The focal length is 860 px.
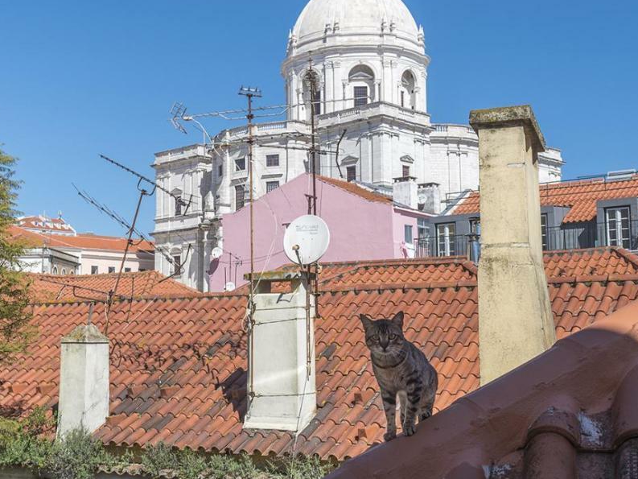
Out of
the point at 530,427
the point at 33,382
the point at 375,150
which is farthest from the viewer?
the point at 375,150

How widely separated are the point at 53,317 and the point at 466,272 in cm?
837

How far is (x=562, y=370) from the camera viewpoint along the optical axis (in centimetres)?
323

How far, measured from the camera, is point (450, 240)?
126 ft

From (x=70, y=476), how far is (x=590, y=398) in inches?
352

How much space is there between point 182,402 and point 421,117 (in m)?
60.8

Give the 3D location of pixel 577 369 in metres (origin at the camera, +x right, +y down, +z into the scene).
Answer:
(0.94, 0.47, 3.22)

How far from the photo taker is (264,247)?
37812 mm

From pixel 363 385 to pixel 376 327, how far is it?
6654 millimetres

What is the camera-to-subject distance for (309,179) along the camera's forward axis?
3611 cm

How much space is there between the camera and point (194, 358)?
41.9ft

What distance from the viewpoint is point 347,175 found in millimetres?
67592

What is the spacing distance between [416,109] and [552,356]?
72241mm

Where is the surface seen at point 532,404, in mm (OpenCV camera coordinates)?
(752, 585, 3121)

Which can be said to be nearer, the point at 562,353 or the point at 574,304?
the point at 562,353

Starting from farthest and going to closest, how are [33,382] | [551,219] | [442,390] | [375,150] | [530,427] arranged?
[375,150]
[551,219]
[33,382]
[442,390]
[530,427]

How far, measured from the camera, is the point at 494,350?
872cm

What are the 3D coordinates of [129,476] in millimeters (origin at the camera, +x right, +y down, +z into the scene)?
(-2338, 2917, 10424)

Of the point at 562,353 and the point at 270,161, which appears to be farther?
the point at 270,161

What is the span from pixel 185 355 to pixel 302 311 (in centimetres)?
310

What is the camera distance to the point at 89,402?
11341 mm

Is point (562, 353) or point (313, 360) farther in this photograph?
point (313, 360)

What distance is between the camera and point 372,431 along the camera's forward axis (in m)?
9.89
